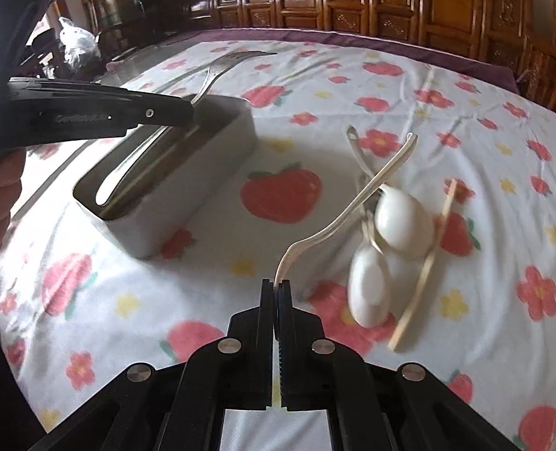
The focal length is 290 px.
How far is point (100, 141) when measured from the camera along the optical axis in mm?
418

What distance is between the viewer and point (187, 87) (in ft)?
1.638

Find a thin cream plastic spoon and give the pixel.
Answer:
(358, 200)

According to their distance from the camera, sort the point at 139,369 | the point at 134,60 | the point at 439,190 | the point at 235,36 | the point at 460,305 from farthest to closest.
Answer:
1. the point at 235,36
2. the point at 134,60
3. the point at 439,190
4. the point at 460,305
5. the point at 139,369

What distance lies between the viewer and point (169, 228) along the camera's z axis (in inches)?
9.97

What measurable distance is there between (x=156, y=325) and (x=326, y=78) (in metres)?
0.450

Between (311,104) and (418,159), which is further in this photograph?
(311,104)

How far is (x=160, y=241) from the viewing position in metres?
0.250

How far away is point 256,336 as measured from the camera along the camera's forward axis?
8.7 cm

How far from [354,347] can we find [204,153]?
0.210 meters

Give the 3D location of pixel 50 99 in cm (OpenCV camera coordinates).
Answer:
(-8.9, -4.9, 7.8)

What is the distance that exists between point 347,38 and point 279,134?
93.0 cm

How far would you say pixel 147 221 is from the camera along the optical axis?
0.226 m

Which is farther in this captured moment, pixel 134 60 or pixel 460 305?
pixel 134 60

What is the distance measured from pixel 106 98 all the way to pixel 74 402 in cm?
23.1

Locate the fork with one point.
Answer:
(230, 65)

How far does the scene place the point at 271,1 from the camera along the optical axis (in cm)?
113.3

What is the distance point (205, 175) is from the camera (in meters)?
0.273

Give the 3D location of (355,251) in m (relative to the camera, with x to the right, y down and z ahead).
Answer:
(0.064, 0.021, 0.229)

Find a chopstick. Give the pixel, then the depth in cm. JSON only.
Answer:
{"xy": [427, 268], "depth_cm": 20.9}
